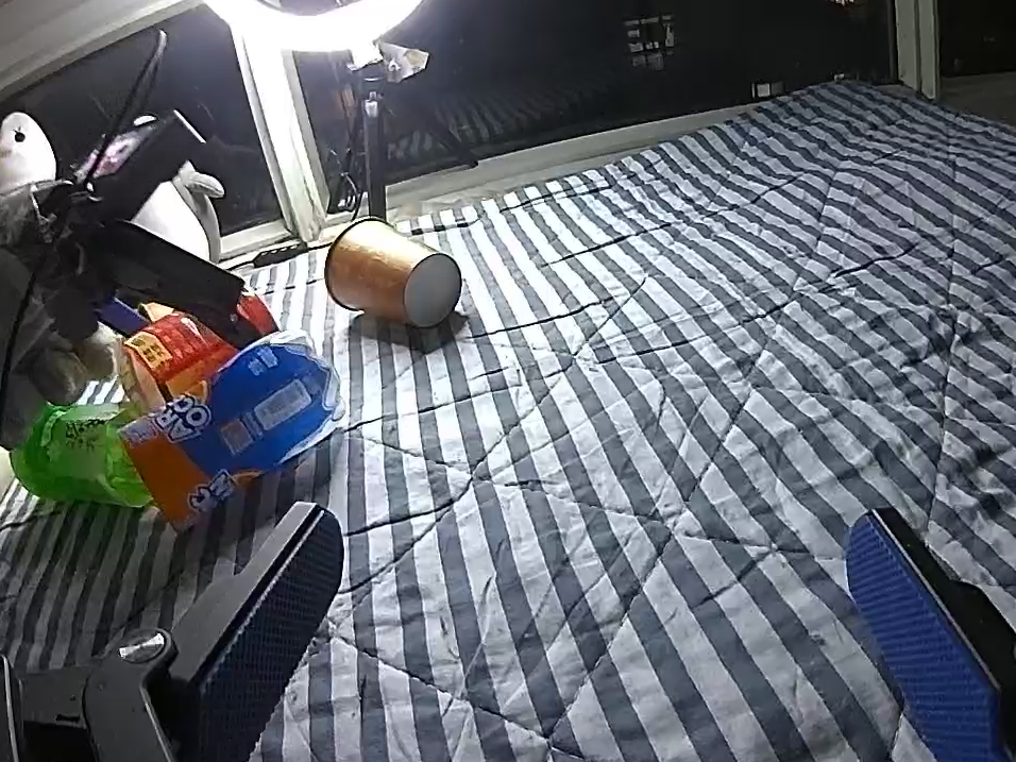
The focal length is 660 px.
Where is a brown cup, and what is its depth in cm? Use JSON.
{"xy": [385, 273], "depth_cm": 43.1}
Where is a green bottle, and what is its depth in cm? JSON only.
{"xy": [71, 455], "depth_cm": 29.4}
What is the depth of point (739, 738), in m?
0.18
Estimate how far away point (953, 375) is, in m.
0.32
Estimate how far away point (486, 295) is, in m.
0.48
